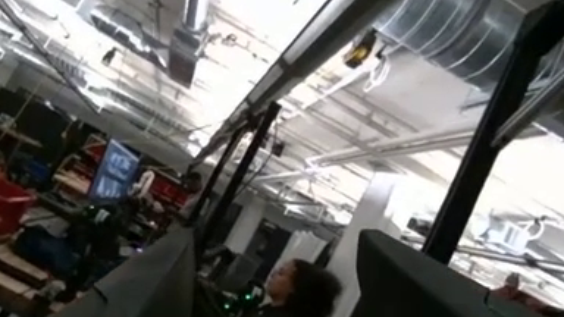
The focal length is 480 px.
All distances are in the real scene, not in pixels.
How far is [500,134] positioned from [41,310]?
1.526m

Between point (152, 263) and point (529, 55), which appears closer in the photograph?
point (152, 263)

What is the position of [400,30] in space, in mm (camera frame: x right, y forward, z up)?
(675, 2847, 743)

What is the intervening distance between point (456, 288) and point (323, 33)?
2471 millimetres

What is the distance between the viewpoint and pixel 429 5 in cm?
269.2

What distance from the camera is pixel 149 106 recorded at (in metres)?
5.593

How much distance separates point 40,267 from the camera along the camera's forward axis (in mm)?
1935

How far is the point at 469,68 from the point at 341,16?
1094 millimetres

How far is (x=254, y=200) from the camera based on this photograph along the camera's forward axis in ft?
19.336

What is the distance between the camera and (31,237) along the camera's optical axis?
2.042m

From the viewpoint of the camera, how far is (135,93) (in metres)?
5.561

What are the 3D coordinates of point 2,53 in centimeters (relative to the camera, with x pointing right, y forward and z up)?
(-317.5, 513.4, 119.5)

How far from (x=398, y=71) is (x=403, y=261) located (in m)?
4.224

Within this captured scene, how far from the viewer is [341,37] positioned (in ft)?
7.866

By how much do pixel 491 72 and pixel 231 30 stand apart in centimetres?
280.0

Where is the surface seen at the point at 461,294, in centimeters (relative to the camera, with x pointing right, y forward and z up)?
(2.8, 7.6, -2.1)

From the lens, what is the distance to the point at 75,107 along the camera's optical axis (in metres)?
5.400

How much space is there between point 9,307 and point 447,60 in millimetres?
2618

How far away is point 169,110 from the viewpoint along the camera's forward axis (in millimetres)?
5632
